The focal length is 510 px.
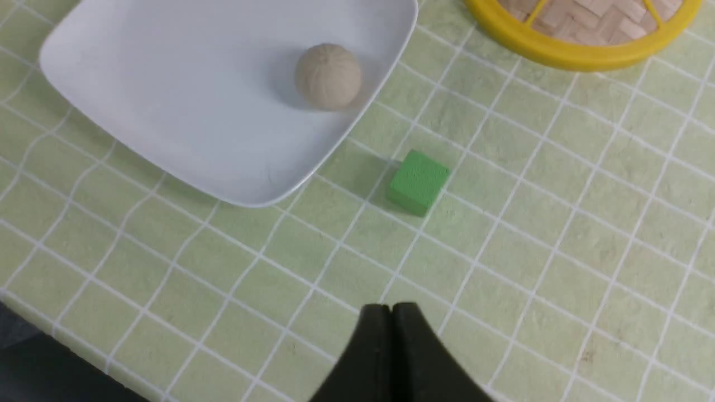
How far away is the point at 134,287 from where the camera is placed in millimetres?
379

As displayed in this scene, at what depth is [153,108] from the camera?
409mm

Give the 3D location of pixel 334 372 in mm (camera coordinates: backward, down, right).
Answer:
(-85, 27, -6)

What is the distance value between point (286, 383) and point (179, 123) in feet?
0.72

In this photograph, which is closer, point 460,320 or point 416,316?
point 416,316

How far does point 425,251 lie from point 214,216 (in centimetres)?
16.5

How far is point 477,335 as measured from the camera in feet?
1.21

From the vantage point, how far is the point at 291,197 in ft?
1.30

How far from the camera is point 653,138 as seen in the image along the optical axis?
41.1 centimetres

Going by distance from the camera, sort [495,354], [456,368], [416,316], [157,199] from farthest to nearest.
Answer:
[157,199] → [495,354] → [416,316] → [456,368]

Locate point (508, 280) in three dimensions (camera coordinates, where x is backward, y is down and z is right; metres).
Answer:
(-0.380, 0.053, 0.105)

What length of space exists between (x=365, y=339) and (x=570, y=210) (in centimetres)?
33.9

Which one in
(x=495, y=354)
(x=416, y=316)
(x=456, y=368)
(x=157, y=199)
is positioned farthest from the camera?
(x=157, y=199)

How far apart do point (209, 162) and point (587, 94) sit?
1.022 feet

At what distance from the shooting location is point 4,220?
1.284 ft

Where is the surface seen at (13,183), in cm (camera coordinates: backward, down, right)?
(-39.9, -2.1, -27.9)

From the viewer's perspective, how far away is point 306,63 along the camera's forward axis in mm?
378

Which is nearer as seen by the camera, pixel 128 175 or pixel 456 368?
pixel 456 368

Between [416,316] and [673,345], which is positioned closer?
[416,316]

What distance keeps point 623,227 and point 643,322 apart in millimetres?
72

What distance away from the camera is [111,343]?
36.7cm

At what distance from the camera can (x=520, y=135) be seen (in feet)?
1.35

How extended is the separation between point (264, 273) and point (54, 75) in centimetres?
22.8
